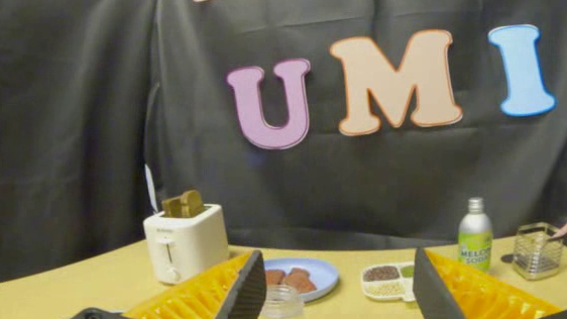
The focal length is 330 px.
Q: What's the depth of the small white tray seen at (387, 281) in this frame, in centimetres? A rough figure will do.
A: 55 centimetres
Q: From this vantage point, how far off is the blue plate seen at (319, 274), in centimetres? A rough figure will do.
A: 62 centimetres
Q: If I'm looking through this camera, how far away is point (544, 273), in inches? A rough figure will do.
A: 17 inches
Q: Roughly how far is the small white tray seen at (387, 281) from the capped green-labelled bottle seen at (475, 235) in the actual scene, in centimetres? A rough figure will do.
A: 19 centimetres
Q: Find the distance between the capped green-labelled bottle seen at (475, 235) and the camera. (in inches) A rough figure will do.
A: 18 inches
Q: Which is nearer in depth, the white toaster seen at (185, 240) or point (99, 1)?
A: the white toaster seen at (185, 240)
